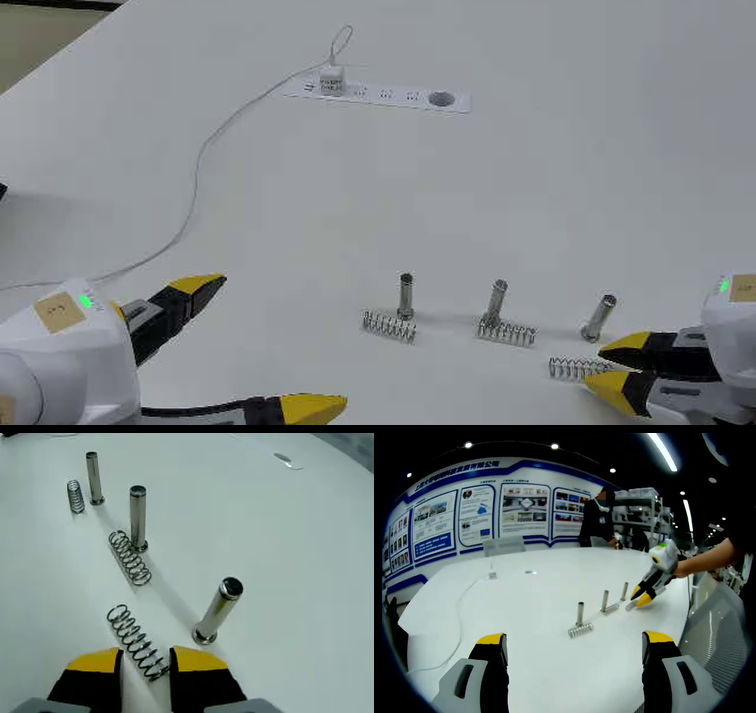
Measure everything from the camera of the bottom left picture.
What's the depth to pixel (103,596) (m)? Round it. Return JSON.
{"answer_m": 0.15}
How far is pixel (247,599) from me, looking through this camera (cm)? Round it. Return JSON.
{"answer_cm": 17}
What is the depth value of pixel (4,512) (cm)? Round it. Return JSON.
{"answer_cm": 19}
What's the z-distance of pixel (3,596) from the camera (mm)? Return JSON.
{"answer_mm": 132}
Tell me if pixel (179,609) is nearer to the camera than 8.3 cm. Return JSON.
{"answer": false}
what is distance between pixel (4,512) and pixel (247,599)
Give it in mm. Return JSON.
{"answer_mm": 272}
